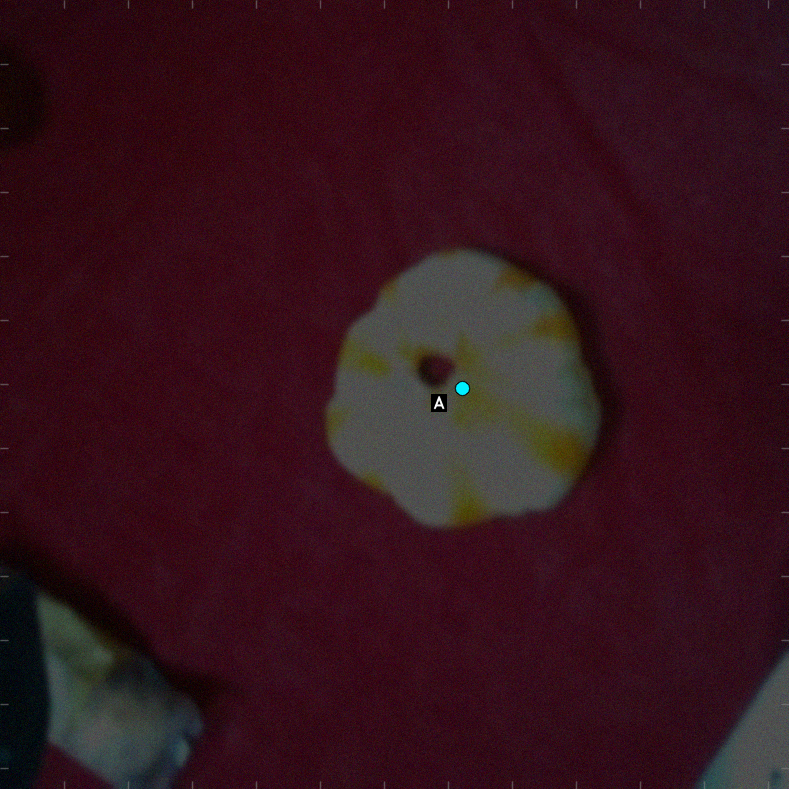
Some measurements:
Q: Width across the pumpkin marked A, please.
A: 0.111 metres
